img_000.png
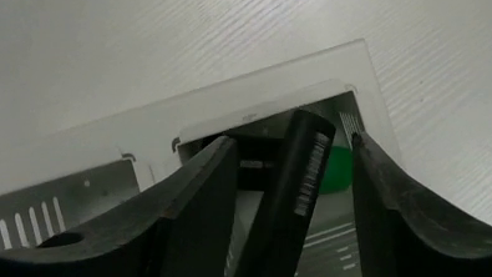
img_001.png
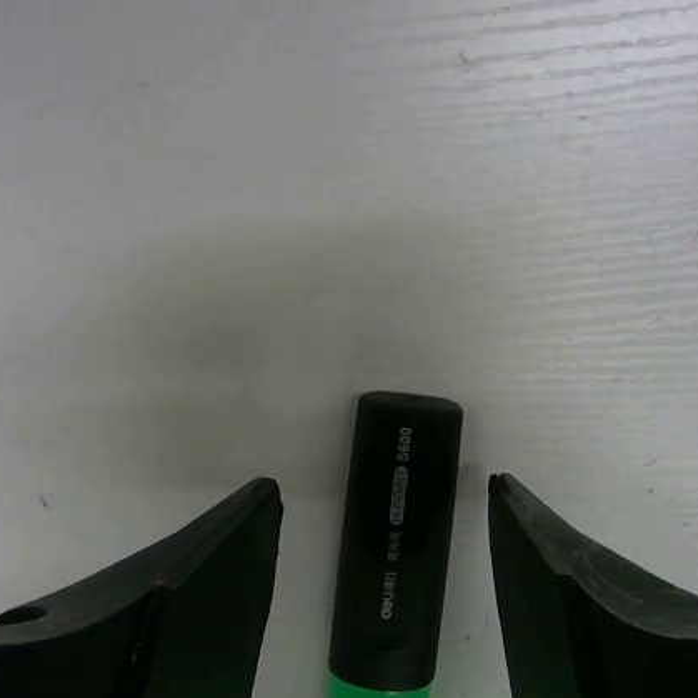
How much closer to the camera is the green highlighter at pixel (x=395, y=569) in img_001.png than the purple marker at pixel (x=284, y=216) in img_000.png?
1.0in
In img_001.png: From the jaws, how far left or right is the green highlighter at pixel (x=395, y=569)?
Right: 0.1in
